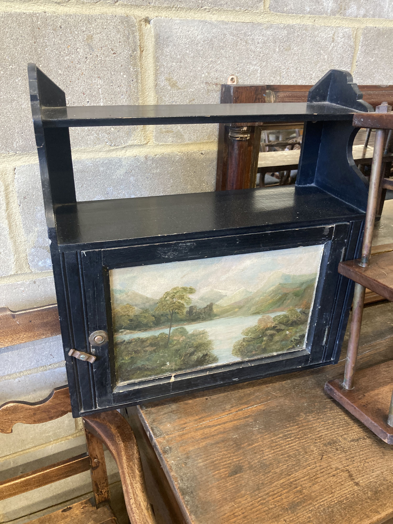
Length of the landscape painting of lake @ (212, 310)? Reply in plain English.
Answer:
In the real world, the longest dimension of the landscape painting of lake @ (212, 310) is about 322 mm.
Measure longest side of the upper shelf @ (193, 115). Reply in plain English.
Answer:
The estimate for the length of the upper shelf @ (193, 115) is 466 mm.
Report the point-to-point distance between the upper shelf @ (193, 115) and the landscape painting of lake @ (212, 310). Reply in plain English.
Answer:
The distance of the upper shelf @ (193, 115) from the landscape painting of lake @ (212, 310) is about 295 mm.
